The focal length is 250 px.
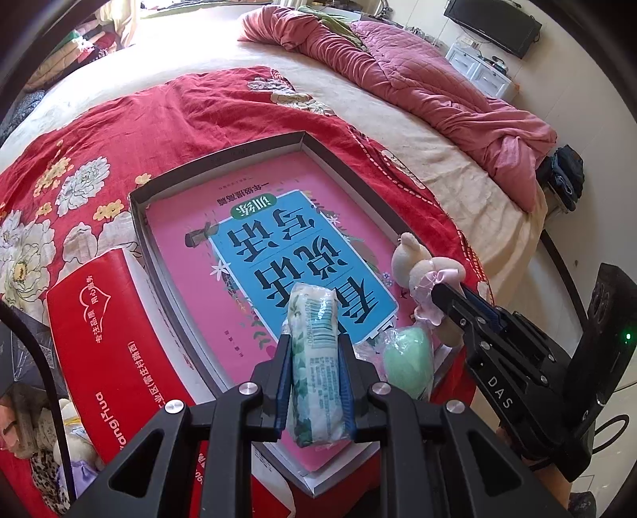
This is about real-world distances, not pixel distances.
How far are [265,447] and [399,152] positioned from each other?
433 mm

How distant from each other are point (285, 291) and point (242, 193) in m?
0.119

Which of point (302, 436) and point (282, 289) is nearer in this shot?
point (302, 436)

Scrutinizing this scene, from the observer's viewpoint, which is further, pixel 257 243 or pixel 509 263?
pixel 509 263

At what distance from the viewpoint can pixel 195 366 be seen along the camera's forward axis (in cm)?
13.8

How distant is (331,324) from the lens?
0.373 feet

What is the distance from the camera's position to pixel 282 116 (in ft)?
1.006

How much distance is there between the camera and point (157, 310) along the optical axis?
121mm

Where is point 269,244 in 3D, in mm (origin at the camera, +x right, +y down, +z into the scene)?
(-43, -32, 223)

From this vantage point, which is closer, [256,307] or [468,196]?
[256,307]

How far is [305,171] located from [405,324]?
0.680 feet

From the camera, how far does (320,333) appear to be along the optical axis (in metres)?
0.110

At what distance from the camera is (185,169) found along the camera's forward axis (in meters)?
0.210

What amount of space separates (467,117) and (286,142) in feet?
1.611

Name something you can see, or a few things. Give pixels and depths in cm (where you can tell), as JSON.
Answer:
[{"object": "white-and-green tissue pack", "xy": [317, 358], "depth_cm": 10.5}, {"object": "red tissue box", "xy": [100, 338]}, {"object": "shallow dark tray", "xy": [223, 157], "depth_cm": 23.2}, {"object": "dark box", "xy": [24, 350]}, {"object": "red floral cloth", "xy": [139, 115], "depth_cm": 27.8}, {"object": "small plush", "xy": [76, 422]}]

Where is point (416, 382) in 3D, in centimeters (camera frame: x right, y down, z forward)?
(7.4, 7.6, 15.8)

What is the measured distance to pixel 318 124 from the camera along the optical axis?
313mm

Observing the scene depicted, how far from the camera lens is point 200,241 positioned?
0.677ft
